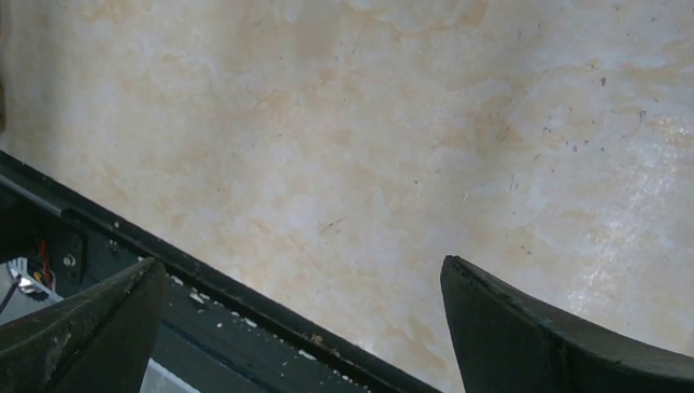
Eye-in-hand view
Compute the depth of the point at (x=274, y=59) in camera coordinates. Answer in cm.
Estimated at 36.9 centimetres.

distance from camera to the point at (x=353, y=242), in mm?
Around 382 millimetres.

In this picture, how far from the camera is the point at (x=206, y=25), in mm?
Maybe 385 millimetres.

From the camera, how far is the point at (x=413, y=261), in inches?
Depth: 14.4 inches.

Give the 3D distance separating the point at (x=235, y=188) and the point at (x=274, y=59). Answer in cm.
They're about 12.0 centimetres apart.

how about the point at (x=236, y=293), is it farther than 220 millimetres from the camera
yes

